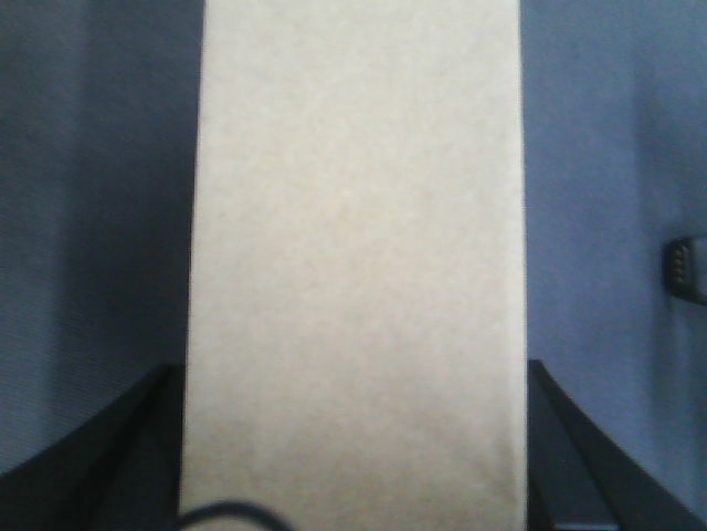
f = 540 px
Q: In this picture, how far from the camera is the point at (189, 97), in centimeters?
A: I'd say 26.7 centimeters.
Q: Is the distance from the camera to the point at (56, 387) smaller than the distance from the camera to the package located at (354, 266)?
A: no
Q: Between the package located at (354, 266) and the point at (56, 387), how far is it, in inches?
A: Approximately 7.8 inches.
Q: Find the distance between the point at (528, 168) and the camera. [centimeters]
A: It's roughly 35.5 centimeters from the lens.
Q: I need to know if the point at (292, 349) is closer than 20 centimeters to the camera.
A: yes
